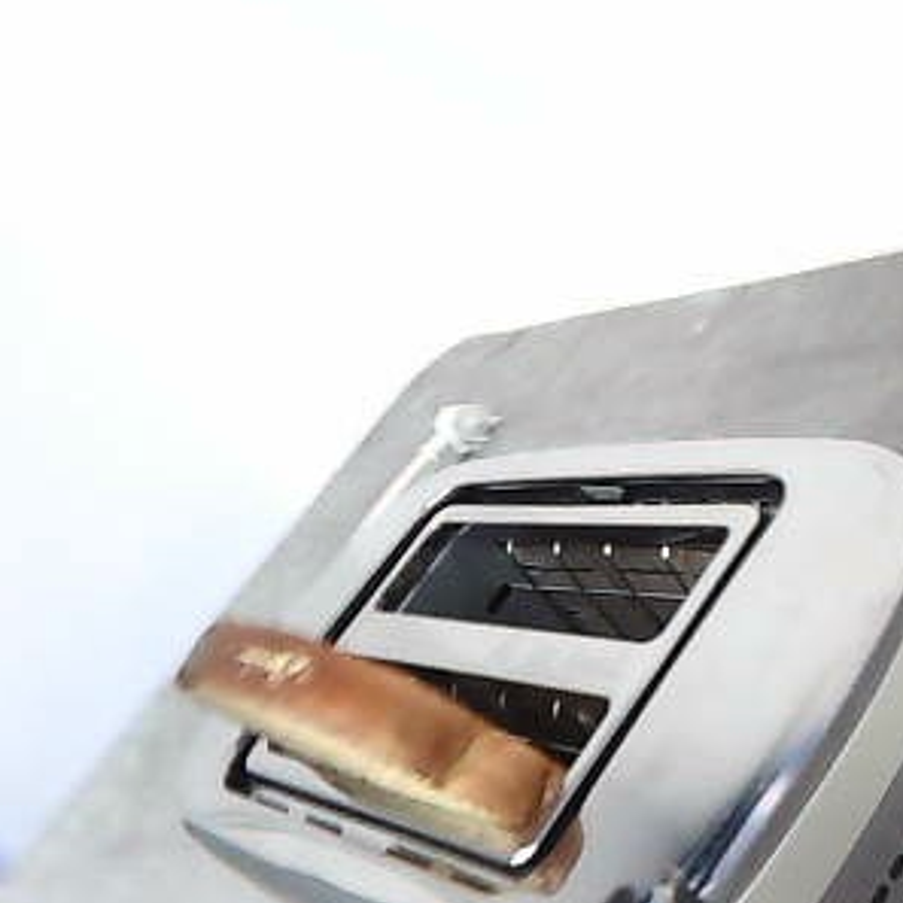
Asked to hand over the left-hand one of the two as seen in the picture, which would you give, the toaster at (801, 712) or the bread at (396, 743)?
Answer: The bread
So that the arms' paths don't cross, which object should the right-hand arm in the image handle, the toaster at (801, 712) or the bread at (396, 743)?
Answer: The toaster
